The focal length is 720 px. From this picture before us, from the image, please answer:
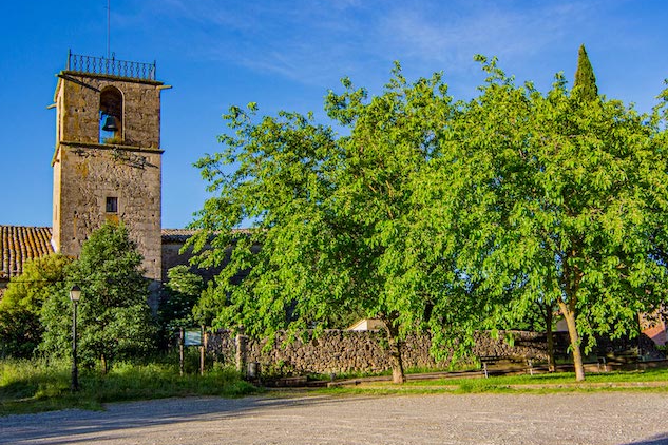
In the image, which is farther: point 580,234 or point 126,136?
point 126,136

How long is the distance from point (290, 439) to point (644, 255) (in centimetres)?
1366

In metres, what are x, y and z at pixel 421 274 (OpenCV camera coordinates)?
(2.37, 1.41, 19.47)

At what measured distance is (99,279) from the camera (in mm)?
25623

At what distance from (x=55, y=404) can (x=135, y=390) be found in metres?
3.07

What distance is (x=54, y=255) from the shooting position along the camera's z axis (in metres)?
27.9

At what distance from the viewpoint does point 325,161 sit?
23.4 meters

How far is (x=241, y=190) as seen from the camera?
23531 mm

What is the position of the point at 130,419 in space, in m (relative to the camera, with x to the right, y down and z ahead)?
(-4.10, 3.96, 14.41)

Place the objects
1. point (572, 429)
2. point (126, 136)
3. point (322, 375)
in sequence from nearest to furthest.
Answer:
point (572, 429)
point (322, 375)
point (126, 136)

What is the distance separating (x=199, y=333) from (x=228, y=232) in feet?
11.5

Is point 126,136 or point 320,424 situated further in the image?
point 126,136

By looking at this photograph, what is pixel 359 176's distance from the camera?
22.3 m

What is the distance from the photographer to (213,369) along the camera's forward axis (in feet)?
79.1

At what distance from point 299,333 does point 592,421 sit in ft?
43.8

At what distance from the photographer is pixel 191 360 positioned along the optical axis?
24.7 m

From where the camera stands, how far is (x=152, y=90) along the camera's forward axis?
30566 mm

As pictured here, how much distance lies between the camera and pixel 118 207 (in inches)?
1167

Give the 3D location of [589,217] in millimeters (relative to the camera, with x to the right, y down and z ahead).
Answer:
(6632, -125, 18751)

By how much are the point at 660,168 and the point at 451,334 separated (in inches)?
295

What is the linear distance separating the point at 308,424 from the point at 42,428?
4944 mm

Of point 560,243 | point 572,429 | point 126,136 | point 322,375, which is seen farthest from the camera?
point 126,136
